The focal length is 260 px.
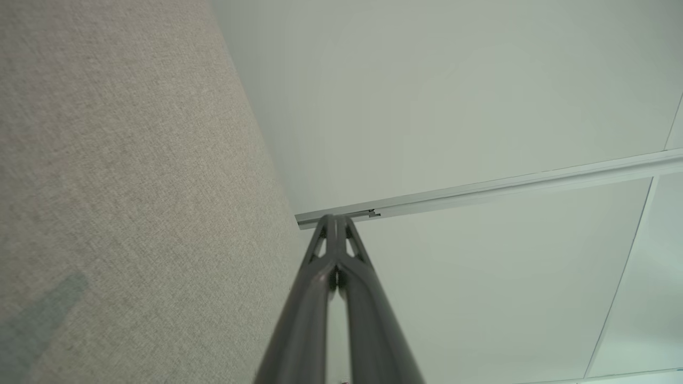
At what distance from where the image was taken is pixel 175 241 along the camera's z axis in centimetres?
18.6

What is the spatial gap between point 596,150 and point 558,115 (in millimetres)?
91

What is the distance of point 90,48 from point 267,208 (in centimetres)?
22.5

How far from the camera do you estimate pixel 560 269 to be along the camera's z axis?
508mm

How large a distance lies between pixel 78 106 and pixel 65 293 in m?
0.10

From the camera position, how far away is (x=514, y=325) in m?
0.58

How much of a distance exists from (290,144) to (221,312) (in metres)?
0.31

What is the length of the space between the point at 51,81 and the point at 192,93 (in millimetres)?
113

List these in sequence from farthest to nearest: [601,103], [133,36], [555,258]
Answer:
[555,258], [601,103], [133,36]

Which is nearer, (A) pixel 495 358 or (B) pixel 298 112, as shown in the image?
(B) pixel 298 112

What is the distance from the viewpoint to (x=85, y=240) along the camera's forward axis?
0.13 metres

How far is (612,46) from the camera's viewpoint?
34.2cm

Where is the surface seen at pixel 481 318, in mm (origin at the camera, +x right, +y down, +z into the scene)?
(320, 302, 582)

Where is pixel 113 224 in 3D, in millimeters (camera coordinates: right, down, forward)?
(-130, 23, 146)

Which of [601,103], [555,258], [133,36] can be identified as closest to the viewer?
[133,36]

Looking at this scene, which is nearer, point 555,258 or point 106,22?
point 106,22

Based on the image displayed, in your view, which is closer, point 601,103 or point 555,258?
point 601,103

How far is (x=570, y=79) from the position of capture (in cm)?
36.9

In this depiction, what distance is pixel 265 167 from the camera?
35.7cm

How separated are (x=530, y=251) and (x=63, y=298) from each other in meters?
0.64

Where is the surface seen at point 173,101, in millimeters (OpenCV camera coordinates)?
(-135, -68, 209)

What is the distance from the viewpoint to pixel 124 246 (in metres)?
0.15

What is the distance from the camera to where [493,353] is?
627 millimetres
